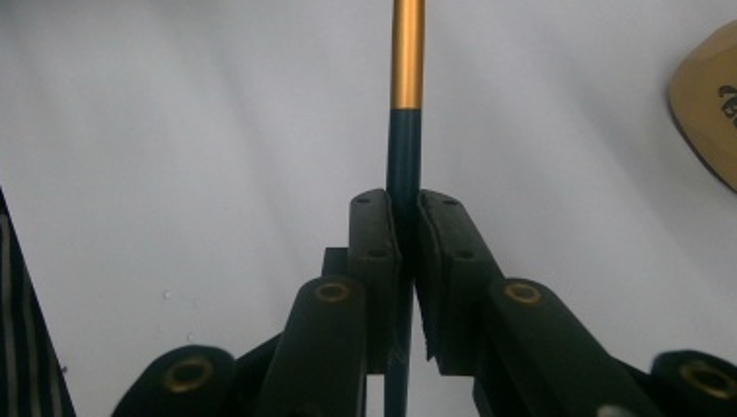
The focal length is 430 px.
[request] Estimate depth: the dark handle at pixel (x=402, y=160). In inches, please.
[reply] 3.5 in
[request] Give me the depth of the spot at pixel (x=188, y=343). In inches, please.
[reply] 7.3 in
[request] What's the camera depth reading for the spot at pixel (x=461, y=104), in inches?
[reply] 8.1 in
